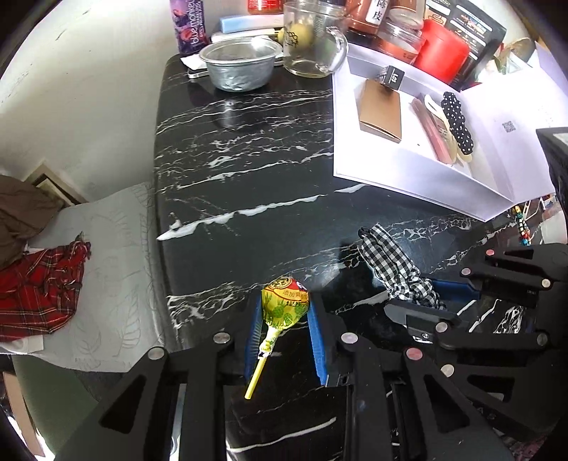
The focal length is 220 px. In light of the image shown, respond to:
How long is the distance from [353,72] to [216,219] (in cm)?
30.2

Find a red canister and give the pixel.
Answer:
[444, 53]

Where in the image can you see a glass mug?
(309, 43)

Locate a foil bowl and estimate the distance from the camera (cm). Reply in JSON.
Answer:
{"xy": [238, 67], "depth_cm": 17.3}

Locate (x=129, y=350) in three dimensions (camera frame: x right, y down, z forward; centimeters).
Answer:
(-34.4, 24.8, 34.9)

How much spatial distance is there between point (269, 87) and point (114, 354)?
0.601 metres

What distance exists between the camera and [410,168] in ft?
0.506

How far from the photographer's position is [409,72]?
21.8cm

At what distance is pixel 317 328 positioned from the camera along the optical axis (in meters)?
0.088

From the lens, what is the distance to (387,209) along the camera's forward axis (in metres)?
0.183

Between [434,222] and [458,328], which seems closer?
[458,328]

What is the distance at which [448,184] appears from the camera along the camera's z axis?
157mm

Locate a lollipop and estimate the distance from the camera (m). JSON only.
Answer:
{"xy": [284, 301], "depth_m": 0.104}

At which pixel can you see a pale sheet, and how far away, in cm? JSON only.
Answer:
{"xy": [114, 248], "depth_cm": 41.8}

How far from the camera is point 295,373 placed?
0.443ft

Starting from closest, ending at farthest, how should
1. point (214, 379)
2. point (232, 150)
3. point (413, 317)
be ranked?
1. point (214, 379)
2. point (413, 317)
3. point (232, 150)

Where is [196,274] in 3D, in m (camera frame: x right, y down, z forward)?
(-0.064, 0.026, 0.152)

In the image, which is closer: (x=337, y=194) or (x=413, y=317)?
(x=413, y=317)

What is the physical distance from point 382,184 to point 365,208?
3.2 centimetres

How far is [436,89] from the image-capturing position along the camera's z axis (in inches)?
8.85

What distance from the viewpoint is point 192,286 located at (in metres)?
0.149

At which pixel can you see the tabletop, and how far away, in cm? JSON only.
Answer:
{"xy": [249, 149], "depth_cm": 19.1}

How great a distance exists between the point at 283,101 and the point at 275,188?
0.414ft
